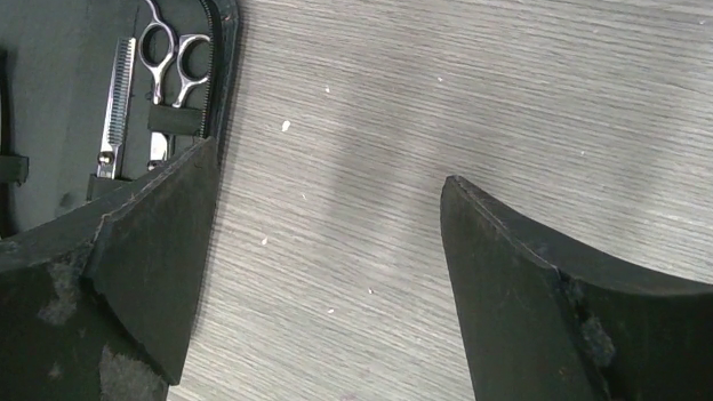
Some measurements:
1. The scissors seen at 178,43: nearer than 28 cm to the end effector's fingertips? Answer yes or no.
yes
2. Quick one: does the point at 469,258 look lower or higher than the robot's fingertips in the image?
lower
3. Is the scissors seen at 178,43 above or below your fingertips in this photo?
above
